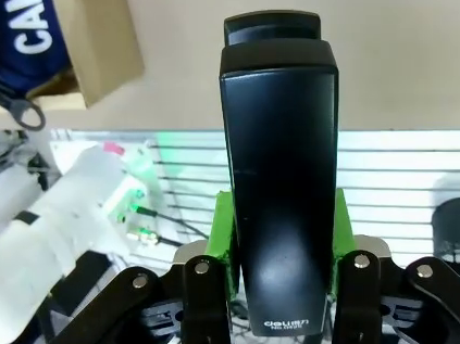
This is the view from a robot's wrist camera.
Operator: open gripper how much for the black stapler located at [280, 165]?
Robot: Somewhere near 27mm.
